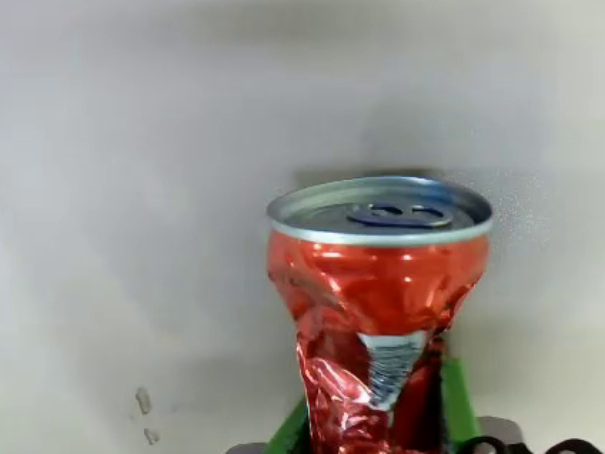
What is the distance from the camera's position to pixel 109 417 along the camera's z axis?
6.77 inches

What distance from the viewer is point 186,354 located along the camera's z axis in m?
0.163

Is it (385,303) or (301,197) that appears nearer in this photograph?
(385,303)

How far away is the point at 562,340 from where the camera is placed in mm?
150

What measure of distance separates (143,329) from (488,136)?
0.123 m

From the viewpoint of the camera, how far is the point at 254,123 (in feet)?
0.482

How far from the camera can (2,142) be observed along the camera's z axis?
155 millimetres

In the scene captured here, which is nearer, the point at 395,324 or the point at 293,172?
the point at 395,324

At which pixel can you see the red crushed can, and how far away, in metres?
(377, 370), 0.116 metres

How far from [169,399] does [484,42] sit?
152 mm

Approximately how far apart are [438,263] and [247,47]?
0.082 meters

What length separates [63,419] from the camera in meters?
0.175

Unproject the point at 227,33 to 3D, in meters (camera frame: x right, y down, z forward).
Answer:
(-0.022, -0.056, 0.142)

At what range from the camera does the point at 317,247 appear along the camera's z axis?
4.27 inches

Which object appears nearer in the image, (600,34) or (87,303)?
(600,34)

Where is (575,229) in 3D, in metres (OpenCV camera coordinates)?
(0.083, 0.000, 0.143)

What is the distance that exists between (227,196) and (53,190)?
6.0 cm

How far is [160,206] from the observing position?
0.154 metres
